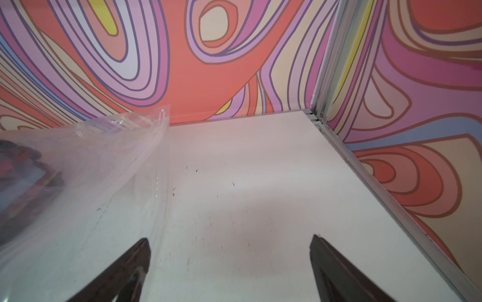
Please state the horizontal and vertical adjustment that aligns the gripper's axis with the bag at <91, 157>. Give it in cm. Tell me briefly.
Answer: It's 28.4cm left and 7.2cm down in the gripper's frame.
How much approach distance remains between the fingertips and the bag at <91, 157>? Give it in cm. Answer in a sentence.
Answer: Along the gripper's pointing direction, the bag at <91, 157> lies ahead of the fingertips by 22.9cm.
